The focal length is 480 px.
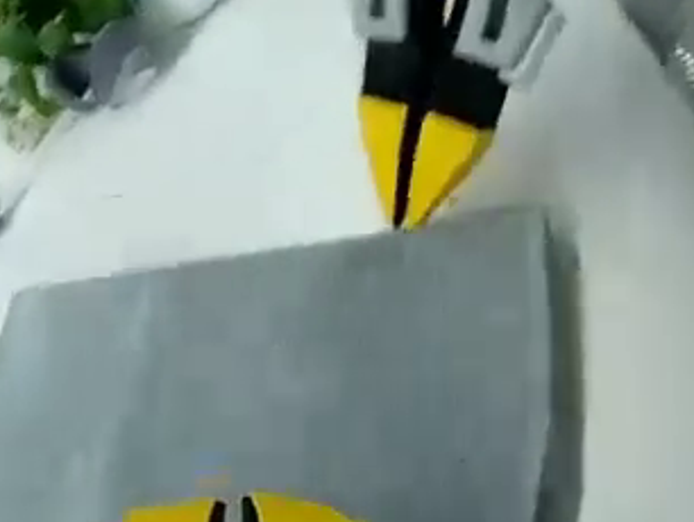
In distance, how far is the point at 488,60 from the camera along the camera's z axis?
144 millimetres

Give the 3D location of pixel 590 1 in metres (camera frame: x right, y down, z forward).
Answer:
(0.169, -0.167, 0.253)

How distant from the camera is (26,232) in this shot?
0.419 meters

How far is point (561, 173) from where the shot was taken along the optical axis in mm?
196

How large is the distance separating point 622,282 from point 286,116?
235 mm

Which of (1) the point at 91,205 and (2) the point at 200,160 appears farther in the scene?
(1) the point at 91,205

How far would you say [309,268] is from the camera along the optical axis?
7.77 inches

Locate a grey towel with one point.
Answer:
[268, 373]

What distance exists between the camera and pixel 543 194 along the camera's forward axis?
194 mm

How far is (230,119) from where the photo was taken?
348 mm

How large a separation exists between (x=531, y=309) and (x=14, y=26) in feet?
2.114

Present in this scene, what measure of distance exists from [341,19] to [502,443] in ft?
1.165

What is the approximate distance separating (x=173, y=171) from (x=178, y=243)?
0.087m

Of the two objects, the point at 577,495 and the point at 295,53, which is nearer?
the point at 577,495

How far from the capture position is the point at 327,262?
195mm

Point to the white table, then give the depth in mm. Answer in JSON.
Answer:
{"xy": [223, 66], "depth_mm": 419}

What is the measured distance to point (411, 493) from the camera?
0.423 ft

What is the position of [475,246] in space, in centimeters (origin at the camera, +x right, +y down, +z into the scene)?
(4.7, -0.5, 17.1)

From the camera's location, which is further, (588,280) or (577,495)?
(588,280)
